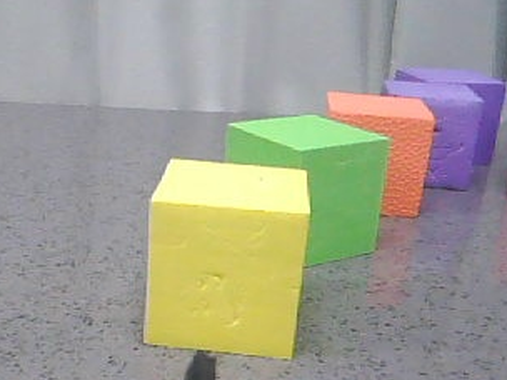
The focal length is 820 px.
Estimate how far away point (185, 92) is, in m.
0.75
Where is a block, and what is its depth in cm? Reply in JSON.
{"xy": [230, 222], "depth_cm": 30.6}
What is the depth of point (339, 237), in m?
0.42
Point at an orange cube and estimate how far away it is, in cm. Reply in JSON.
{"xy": [404, 120], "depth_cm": 47.4}
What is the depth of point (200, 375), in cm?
13.0
